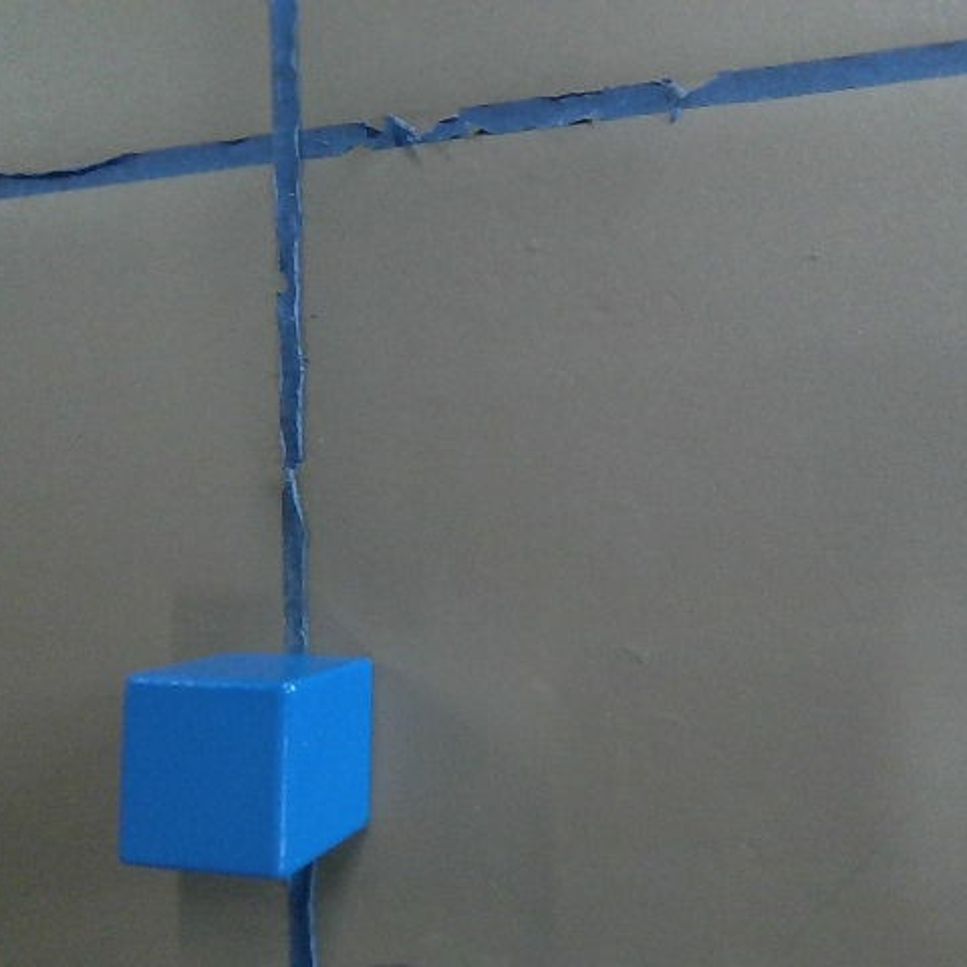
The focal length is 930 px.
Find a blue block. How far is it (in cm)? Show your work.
Pixel: (246, 746)
Edge pixels: (124, 759), (370, 770)
Size in the image = sqrt((370 - 124)^2 + (770 - 759)^2) = 246 px
Actual size: about 6.6 cm
Distance = focal length * actual size / size in the image = 930 * 6.6 / 246 = 25.0 cm
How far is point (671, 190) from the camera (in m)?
0.28
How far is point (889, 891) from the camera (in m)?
0.26
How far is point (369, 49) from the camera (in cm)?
29.7
